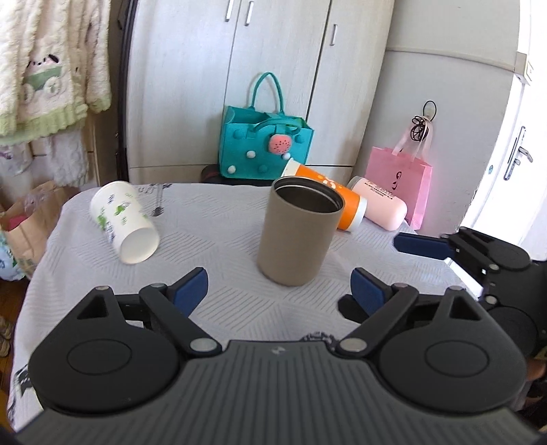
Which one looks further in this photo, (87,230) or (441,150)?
(441,150)

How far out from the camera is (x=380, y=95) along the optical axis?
108.4 centimetres

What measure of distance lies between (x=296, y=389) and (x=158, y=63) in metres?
0.919

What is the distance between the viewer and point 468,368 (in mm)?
40

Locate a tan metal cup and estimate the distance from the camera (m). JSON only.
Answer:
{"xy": [296, 233], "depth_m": 0.236}

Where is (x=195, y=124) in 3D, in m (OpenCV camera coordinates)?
(-0.296, -0.311, 0.856)

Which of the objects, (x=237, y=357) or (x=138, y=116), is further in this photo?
(x=138, y=116)

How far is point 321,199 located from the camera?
0.267m

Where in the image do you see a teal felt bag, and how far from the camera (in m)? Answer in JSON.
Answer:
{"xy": [263, 147], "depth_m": 0.790}

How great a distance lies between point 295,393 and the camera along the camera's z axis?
4.3 centimetres

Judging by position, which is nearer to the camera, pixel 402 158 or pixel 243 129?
pixel 243 129

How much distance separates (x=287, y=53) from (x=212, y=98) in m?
0.332

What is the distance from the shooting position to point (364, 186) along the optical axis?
0.437m

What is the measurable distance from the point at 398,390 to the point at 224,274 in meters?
0.251

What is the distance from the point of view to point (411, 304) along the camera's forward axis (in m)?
0.078

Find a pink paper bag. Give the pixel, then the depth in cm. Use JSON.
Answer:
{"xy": [400, 181], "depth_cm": 91.5}

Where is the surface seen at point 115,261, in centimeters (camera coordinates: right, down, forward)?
(-18.6, 5.9, 24.7)

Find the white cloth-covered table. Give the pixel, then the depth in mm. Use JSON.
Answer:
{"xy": [212, 240], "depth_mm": 319}

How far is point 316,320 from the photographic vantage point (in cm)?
24.3

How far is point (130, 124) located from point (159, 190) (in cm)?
55.6

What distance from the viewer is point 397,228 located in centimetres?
42.8
